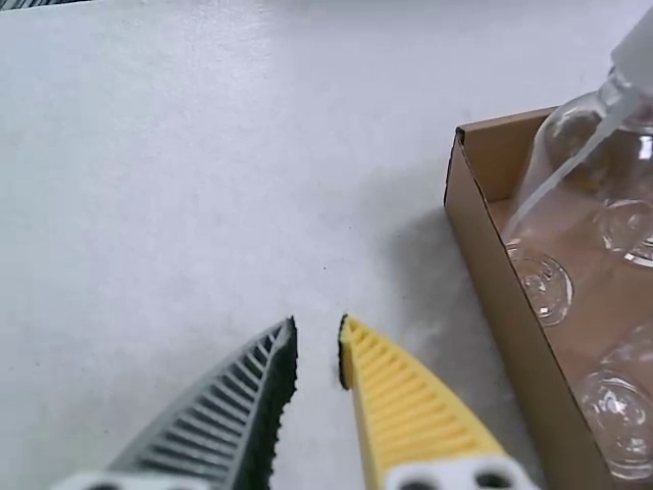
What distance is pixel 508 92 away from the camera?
26.6 centimetres

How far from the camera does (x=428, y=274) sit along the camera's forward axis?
0.682 feet

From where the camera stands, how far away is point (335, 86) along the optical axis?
0.922ft

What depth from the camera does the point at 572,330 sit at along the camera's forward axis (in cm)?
18.8

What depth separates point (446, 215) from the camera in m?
0.224

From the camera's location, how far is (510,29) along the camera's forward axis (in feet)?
0.974

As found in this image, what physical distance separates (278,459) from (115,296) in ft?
0.349

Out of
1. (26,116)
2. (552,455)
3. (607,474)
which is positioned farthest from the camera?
(26,116)

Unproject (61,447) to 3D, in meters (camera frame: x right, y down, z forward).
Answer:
(-0.103, 0.079, 0.180)

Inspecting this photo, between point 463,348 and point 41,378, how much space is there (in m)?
0.178

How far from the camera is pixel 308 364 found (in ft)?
0.624

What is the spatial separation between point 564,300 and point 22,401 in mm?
230

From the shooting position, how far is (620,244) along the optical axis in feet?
0.670

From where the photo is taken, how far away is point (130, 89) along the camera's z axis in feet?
0.968

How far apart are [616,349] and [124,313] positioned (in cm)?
20.8

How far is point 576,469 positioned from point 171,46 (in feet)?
1.068

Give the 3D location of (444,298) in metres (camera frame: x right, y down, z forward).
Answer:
(0.052, 0.023, 0.201)

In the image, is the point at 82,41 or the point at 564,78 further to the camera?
the point at 82,41

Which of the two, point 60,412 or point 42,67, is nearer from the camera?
point 60,412

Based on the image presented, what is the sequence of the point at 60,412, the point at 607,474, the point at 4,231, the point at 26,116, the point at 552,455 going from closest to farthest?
1. the point at 607,474
2. the point at 552,455
3. the point at 60,412
4. the point at 4,231
5. the point at 26,116

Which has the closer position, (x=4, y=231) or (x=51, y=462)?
(x=51, y=462)

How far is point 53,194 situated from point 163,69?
10.9cm

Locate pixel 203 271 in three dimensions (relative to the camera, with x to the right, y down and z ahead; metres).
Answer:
(-0.058, 0.012, 0.218)
